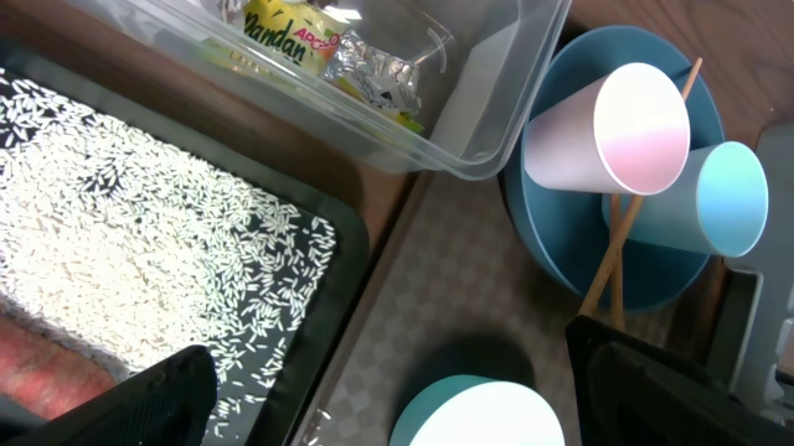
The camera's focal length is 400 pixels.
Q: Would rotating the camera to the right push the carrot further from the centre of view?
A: yes
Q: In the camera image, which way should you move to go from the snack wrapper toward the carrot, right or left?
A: left
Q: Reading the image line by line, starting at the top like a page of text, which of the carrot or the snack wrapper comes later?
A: the carrot
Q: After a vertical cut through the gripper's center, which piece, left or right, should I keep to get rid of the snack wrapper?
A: right
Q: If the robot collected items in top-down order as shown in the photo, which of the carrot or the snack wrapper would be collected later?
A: the carrot
